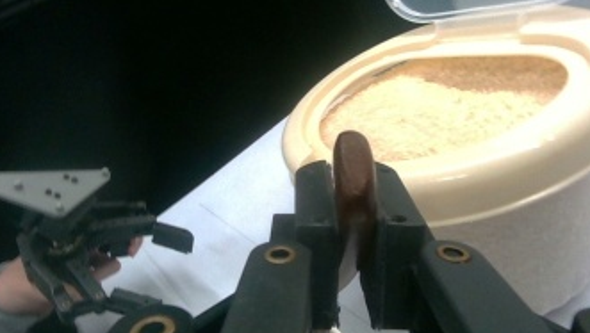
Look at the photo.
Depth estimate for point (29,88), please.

1004 mm

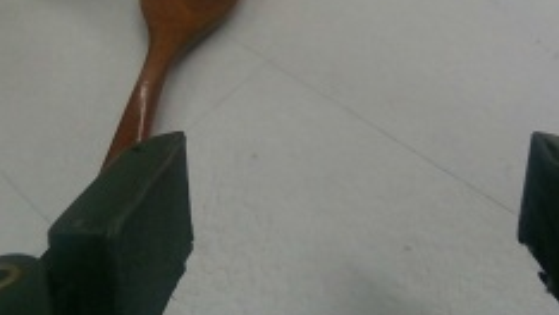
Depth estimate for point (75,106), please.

188 mm

